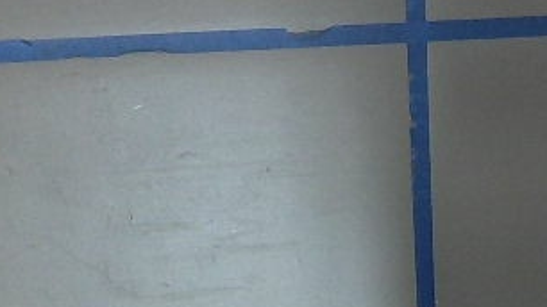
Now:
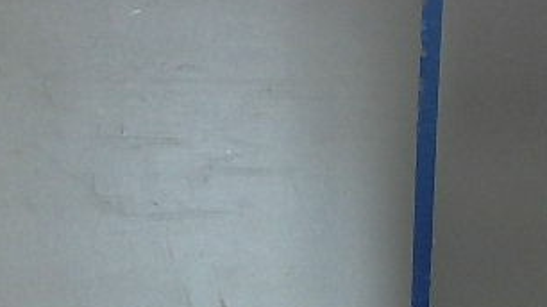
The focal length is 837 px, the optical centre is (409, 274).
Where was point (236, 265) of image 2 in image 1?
out of view
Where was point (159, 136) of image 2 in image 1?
[167, 221]
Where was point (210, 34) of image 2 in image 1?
[208, 122]
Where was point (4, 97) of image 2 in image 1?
[17, 195]
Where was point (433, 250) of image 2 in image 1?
out of view
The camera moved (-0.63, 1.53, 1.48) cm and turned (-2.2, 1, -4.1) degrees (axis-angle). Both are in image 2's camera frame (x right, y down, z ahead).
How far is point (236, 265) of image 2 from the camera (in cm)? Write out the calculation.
Match in image 1: out of view, so can't triangulate
Estimated depth ≈ 43.8 cm
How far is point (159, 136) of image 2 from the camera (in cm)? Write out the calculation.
Match in image 1: (167, 221)
Lens distortion: small
Corrected for the turn = (167, 221) rotated by (2.2, -1, 4.1) degrees = (156, 170)
Disparity in y = 170 - 136 = 34 px
Pixels from centre = 170 - 274 = -104 px
Depth = (focal length * move down - pixels from centre * move ahead) / disparity = (837 * 1.53 - (-104) * 1.48) / 34 = (1280.61 - (-153.92)) / 34 = 1434.53 / 34 = 42.2 cm
